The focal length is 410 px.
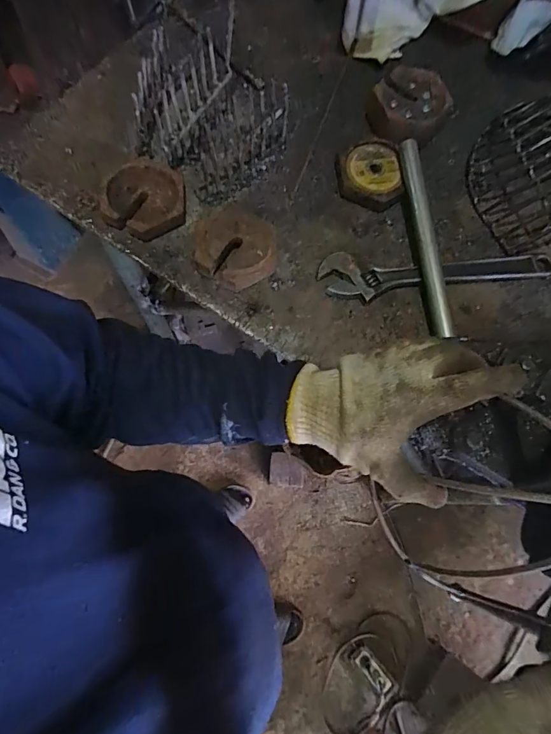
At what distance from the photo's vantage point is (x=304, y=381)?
1.117 feet

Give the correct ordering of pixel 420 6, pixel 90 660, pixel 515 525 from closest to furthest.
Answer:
1. pixel 90 660
2. pixel 420 6
3. pixel 515 525

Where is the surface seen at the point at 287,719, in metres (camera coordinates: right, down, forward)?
(0.034, 0.968, 1.128)

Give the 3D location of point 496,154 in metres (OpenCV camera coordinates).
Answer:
(0.301, -0.290, 0.558)

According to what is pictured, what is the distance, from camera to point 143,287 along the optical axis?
2.800 feet

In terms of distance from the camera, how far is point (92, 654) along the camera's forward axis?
7.97 inches

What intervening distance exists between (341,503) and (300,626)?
1.166 feet

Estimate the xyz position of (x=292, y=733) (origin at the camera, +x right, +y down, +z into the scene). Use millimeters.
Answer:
(45, 988, 1105)

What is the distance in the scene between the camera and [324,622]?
1192mm

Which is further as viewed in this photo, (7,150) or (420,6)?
(420,6)

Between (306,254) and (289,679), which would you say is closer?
(306,254)

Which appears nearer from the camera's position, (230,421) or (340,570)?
(230,421)

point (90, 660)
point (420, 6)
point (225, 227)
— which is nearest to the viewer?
point (90, 660)

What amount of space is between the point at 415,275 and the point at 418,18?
1.459 ft

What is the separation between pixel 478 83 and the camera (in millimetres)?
652

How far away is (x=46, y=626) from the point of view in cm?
18.6

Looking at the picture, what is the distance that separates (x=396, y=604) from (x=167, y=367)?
3.866 ft

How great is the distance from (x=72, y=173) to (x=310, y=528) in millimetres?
1108

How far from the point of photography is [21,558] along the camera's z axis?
0.596 feet

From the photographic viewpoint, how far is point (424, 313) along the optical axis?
51.5cm

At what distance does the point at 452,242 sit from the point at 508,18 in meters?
0.368

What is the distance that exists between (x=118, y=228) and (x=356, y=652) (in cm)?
124.6

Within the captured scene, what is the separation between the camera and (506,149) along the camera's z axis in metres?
0.548
